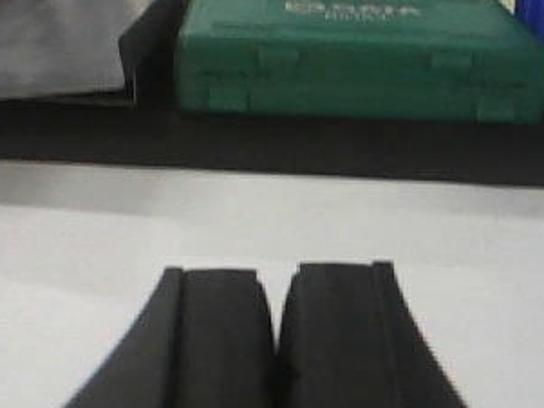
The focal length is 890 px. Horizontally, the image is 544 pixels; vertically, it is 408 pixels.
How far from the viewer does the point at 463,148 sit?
2.621ft

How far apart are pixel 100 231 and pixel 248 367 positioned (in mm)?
598

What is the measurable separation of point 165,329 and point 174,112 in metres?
0.722

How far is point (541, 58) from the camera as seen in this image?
31.03 inches

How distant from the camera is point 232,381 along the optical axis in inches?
3.70

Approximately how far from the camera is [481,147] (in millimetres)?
800

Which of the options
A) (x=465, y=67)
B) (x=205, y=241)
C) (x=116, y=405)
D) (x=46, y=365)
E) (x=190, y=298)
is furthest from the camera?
(x=465, y=67)

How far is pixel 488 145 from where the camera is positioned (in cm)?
80.1

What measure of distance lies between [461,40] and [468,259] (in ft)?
0.776

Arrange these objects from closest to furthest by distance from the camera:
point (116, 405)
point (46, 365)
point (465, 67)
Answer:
point (116, 405), point (46, 365), point (465, 67)

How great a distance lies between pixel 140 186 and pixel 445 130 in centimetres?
27.9

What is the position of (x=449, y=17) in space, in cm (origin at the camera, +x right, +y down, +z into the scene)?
(17.9, -18.7, 87.9)

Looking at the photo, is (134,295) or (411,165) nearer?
(134,295)

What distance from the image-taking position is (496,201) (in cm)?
75.8

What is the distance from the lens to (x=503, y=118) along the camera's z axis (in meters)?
0.803

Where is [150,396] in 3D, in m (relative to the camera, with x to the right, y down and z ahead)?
(-0.012, 0.019, 0.090)

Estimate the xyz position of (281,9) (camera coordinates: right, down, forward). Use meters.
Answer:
(0.010, -0.194, 0.876)

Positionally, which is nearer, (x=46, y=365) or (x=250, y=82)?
(x=46, y=365)

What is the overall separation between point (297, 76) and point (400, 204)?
0.151 meters

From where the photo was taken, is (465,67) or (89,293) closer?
(89,293)

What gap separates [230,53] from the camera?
78.8 cm

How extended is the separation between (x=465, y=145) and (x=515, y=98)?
0.205 ft

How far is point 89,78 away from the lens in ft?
2.324
